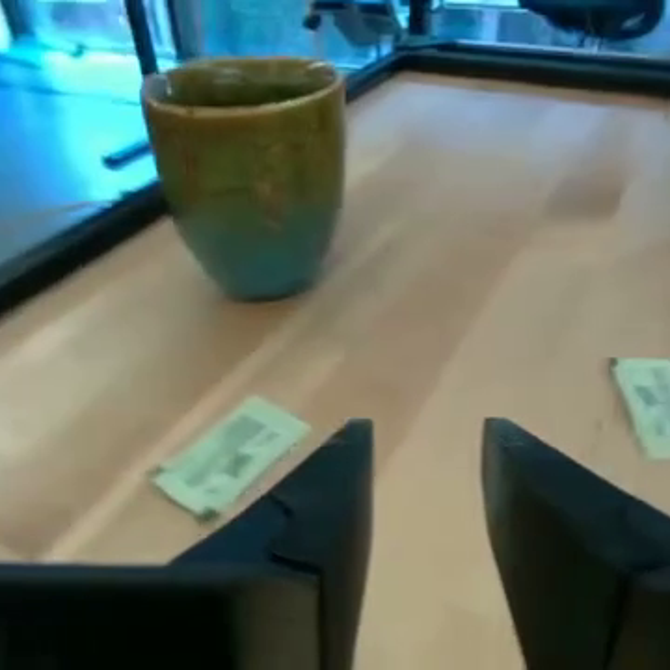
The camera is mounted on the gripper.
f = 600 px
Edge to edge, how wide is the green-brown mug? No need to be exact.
91 millimeters.
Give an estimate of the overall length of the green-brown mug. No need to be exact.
134 millimeters.
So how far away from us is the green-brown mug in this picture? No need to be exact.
262 millimeters.
